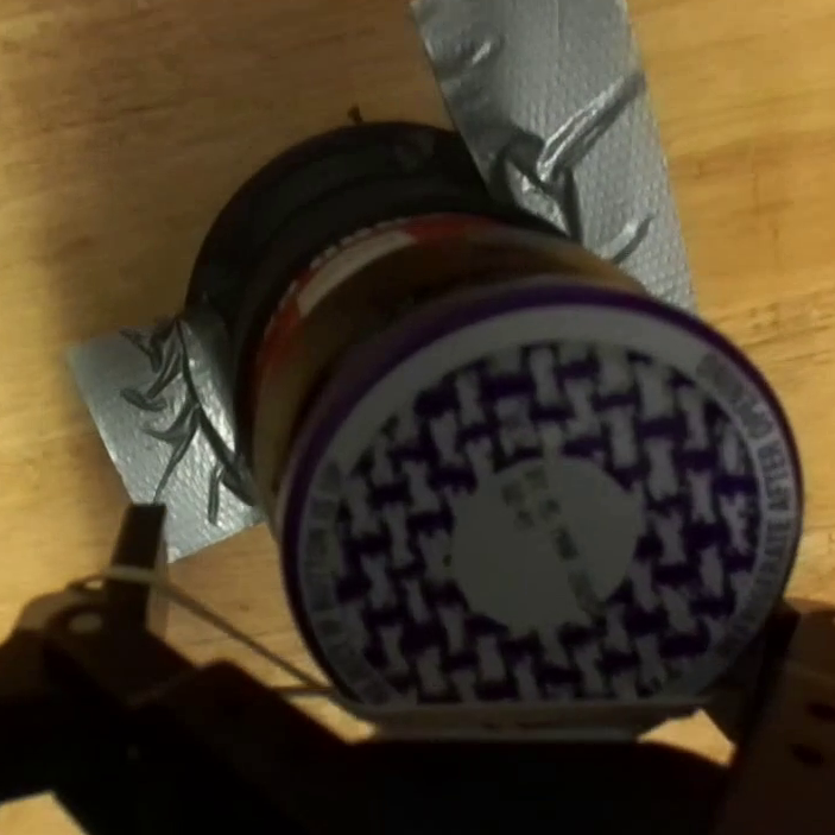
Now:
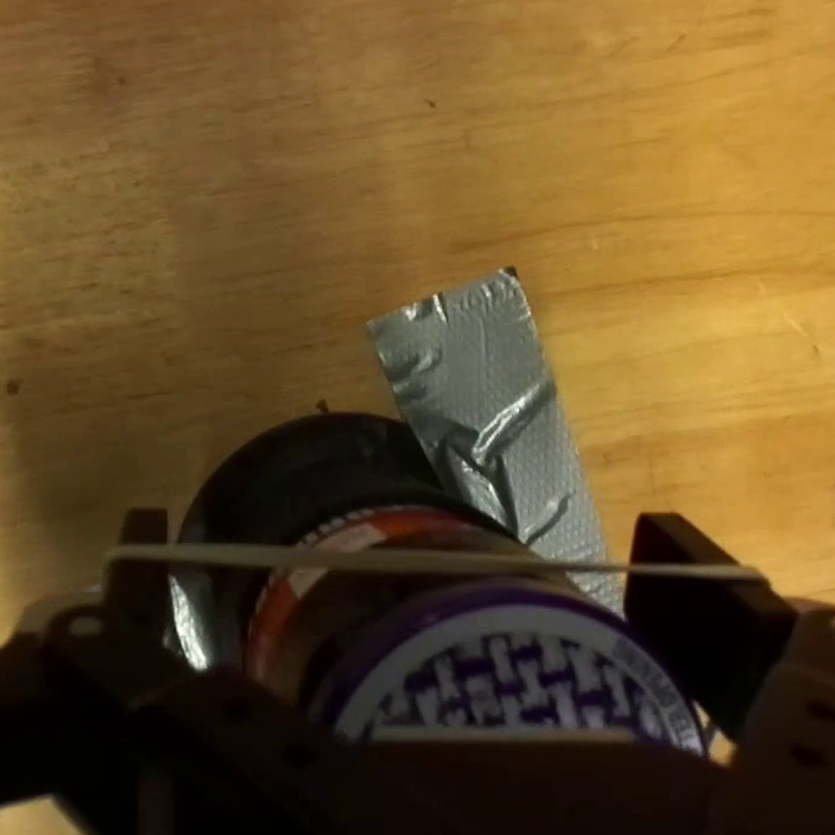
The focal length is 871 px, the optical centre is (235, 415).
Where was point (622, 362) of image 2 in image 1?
[733, 44]
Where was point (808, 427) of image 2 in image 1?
out of view
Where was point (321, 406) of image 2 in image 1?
[353, 115]
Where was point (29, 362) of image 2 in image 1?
[5, 71]
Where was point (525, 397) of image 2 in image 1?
[605, 94]
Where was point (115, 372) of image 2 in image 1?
[107, 79]
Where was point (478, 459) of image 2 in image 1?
[542, 175]
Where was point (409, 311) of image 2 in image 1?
out of view
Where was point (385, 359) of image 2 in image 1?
[433, 49]
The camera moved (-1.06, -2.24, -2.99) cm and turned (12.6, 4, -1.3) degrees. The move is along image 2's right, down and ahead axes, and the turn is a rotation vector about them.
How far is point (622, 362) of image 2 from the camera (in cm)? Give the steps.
Same point in image 1: (733, 44)
Lens distortion: small
With the camera's turn undone = (733, 44) rotated by (-12.6, -4, 1.3) degrees = (633, 272)
Disparity in y = 272 − 362 = -90 px
Pixels from centre = 272 − 415 = -143 px
Depth = (focal length × move down − pixels from centre × move ahead) ÷ disparity = (871 × (-2.24) − (-143) × (-2.99)) ÷ (-90) = (-1951.04 − 427.57) ÷ (-90) = -2378.61 ÷ (-90) = 26.4 cm
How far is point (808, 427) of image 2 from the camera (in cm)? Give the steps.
Same point in image 1: out of view, so can't triangulate
Estimated depth ≈ 26.9 cm
